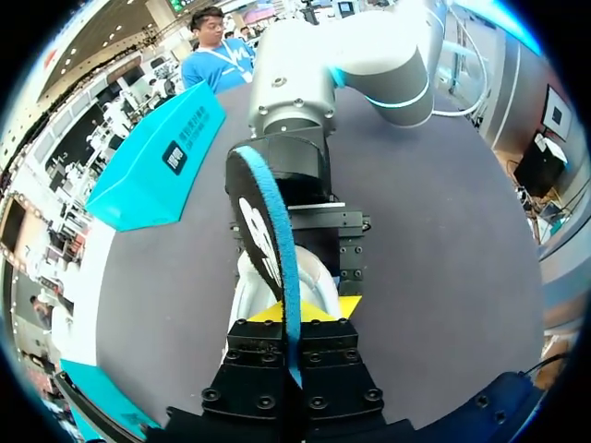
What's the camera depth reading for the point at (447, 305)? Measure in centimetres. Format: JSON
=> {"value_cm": 15.7}
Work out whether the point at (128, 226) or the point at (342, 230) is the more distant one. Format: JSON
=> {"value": "point at (128, 226)"}
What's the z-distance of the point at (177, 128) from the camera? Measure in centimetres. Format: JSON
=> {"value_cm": 30.8}
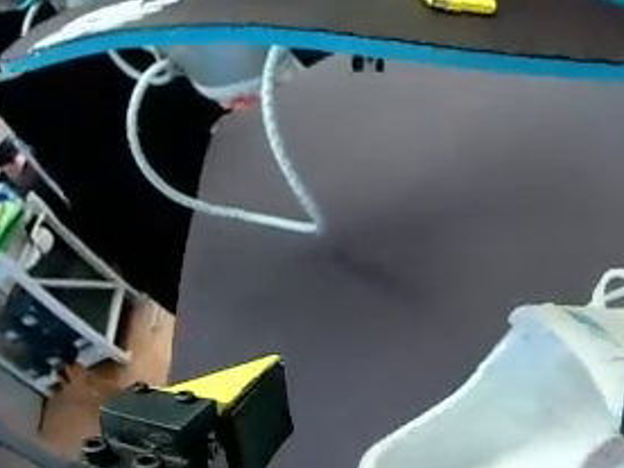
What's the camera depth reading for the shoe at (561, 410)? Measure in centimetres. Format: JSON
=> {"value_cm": 21.3}
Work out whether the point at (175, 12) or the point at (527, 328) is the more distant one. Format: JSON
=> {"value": "point at (527, 328)"}
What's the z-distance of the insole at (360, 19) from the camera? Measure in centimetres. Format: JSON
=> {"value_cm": 11.7}
